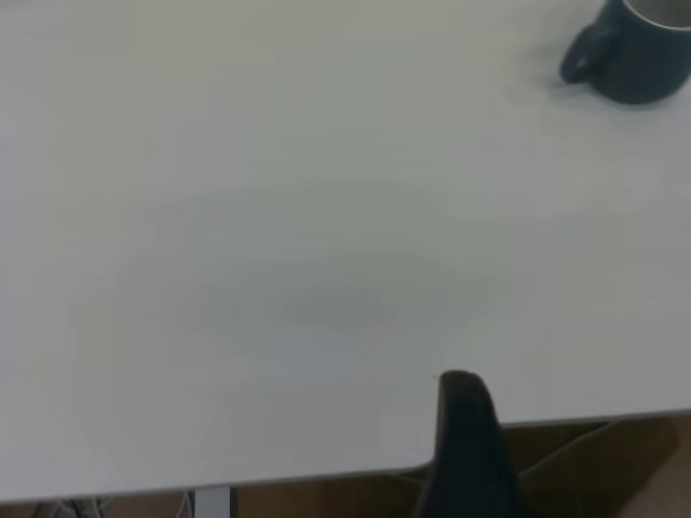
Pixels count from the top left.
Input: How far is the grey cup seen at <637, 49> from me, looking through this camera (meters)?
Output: That's 0.503 meters.
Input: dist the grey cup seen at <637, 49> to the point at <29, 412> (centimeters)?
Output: roughly 51.2 centimeters
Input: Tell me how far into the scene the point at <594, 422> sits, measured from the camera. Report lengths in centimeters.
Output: The point at <594, 422> sits about 48.0 centimeters away.
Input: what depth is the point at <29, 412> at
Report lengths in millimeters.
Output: Around 459 millimeters.
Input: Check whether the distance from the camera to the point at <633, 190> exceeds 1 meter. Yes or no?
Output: no
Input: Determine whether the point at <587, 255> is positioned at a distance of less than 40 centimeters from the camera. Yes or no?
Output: no
